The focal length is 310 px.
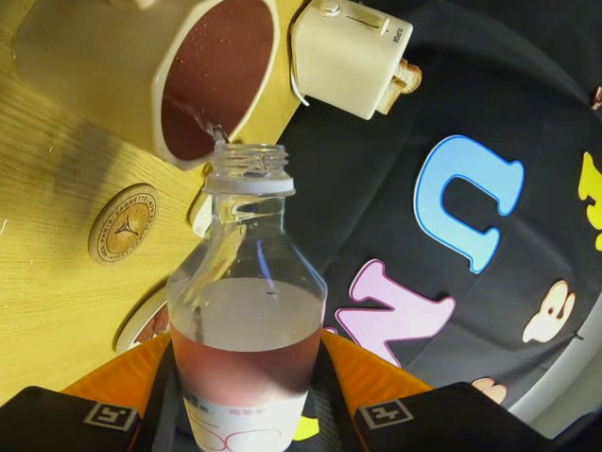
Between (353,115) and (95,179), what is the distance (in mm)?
624

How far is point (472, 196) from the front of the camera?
67.9 centimetres

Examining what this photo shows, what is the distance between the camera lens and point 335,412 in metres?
0.08

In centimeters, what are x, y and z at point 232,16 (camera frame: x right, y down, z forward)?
(-2.0, -8.1, 8.0)

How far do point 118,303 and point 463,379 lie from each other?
0.91 m

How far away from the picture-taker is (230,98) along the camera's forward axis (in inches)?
4.11

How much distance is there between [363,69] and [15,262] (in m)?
0.44

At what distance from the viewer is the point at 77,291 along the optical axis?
0.20m

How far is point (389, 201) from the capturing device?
2.223 ft

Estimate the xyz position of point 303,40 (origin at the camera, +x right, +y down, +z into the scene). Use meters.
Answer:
(0.014, -0.280, 0.342)

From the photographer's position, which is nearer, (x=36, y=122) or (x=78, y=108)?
(x=78, y=108)

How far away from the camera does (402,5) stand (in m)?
0.65

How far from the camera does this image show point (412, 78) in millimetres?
419

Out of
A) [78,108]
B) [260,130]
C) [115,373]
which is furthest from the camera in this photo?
[260,130]

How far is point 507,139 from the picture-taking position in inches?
26.62

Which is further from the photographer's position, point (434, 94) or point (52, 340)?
point (434, 94)

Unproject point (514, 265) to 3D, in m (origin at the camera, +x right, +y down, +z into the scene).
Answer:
(0.587, 0.132, 0.689)

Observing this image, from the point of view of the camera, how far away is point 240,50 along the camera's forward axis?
95 millimetres

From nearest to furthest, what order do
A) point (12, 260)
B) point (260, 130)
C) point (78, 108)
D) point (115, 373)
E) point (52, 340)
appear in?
point (78, 108)
point (115, 373)
point (12, 260)
point (52, 340)
point (260, 130)

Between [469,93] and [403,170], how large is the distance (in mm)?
342

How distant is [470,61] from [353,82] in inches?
22.75

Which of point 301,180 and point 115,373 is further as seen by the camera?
point 301,180

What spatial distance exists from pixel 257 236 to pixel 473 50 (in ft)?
3.20
